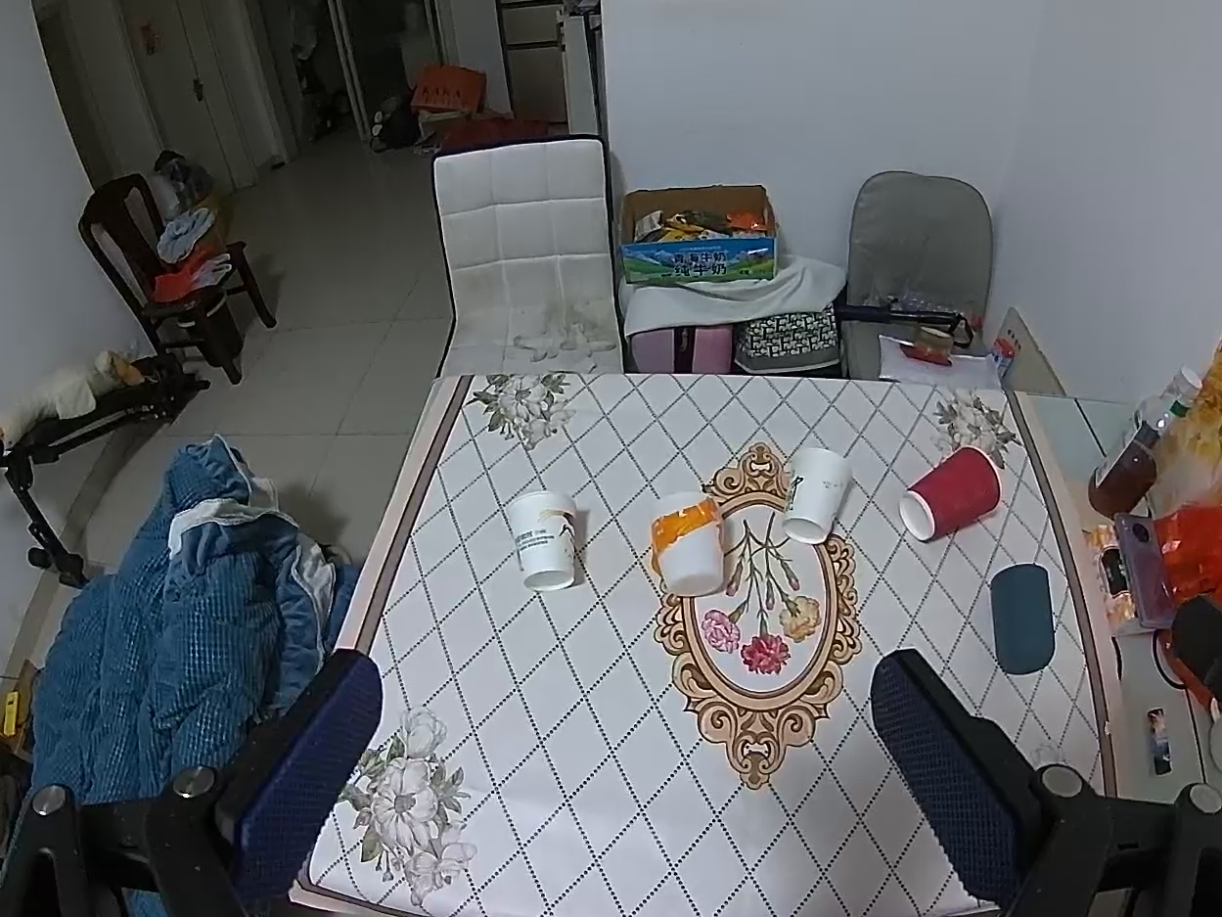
* **depth order the blue blanket located at (158, 645) vs the orange-and-white cup located at (687, 542) - farther:** The blue blanket.
* **the orange-and-white cup located at (687, 542) width across:** 6.9 centimetres.
* **closest to lens, the carton located at (697, 234) or the dark teal case located at (1021, 620):** The dark teal case.
* **the orange-and-white cup located at (687, 542) len:** 10.3 centimetres.
* **the white cup located at (816, 495) depth (from camera):** 62.5 centimetres.
* **farther from camera (the red cup located at (951, 493) vs the patterned table located at (520, 772)):** The red cup.
